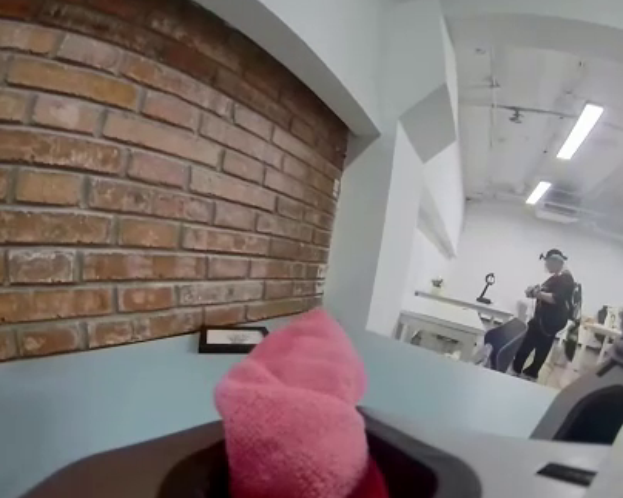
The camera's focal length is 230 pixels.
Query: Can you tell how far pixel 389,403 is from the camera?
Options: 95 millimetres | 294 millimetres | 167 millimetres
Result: 294 millimetres
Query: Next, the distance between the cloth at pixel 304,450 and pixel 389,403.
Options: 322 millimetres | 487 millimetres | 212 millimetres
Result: 322 millimetres
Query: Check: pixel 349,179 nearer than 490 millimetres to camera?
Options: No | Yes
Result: No
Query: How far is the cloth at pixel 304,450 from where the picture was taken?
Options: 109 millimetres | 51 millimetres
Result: 51 millimetres
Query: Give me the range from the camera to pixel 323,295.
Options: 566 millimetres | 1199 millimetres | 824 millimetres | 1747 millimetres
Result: 824 millimetres
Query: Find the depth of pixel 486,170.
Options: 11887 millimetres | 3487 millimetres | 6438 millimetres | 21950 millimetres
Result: 3487 millimetres
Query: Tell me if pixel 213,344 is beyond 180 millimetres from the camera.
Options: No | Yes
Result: Yes
